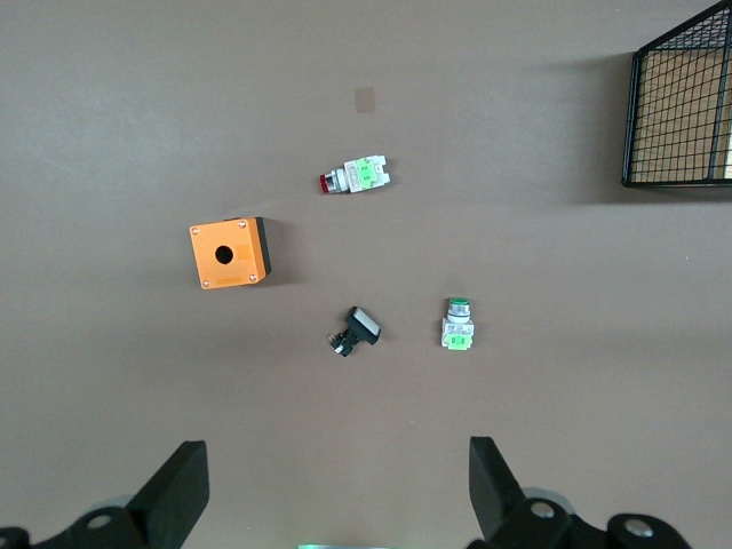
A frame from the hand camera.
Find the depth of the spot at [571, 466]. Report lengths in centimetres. Around 62.9 cm.
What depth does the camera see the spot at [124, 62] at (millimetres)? It's 544 mm away.
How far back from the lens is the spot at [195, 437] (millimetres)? The camera is 642 mm from the spot at [195, 437].
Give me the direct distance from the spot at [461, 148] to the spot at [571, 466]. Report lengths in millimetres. It comes to 471 mm.
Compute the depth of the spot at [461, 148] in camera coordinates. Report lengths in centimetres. The depth is 54.9 cm.
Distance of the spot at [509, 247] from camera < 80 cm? Yep
